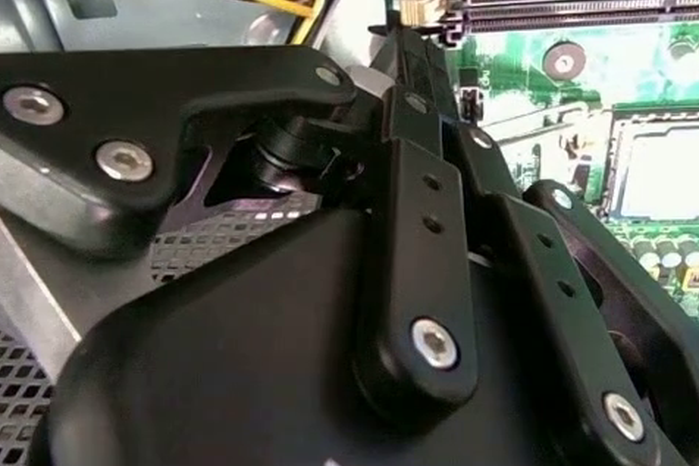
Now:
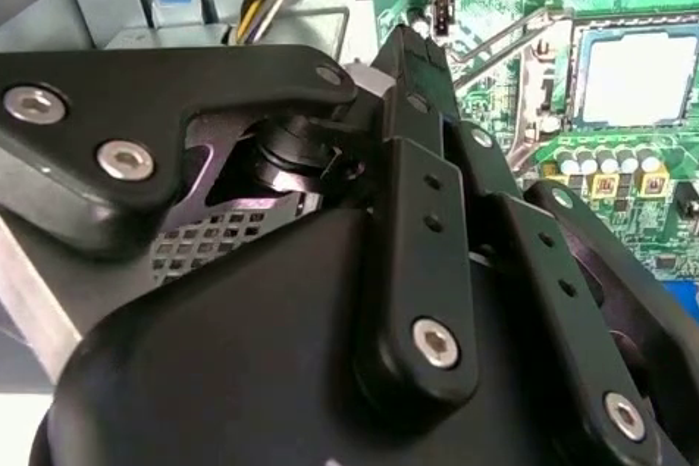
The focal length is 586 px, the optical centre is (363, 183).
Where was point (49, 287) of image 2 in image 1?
on the gripper
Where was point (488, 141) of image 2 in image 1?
on the gripper
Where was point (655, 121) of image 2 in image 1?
out of view
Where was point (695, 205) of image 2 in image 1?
out of view
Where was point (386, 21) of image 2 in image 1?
hidden
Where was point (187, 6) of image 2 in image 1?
hidden
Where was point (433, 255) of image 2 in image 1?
on the gripper
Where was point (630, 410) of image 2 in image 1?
on the gripper
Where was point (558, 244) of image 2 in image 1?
on the gripper
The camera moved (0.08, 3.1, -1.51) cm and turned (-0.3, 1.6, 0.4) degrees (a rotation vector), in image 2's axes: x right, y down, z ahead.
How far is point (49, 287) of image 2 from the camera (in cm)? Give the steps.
Same point in image 1: it moves with the camera, so can't triangulate
Depth by eye ~ 6.8 cm
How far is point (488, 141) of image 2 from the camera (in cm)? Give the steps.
Same point in image 1: it moves with the camera, so can't triangulate
Depth by eye ~ 13.8 cm
